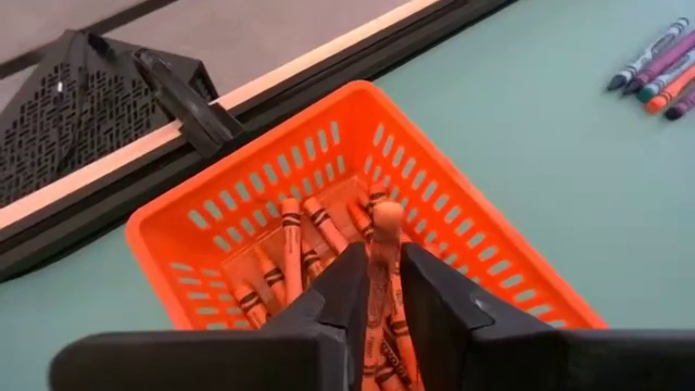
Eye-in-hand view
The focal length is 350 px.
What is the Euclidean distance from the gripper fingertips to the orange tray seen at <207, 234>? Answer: 8.9 cm.
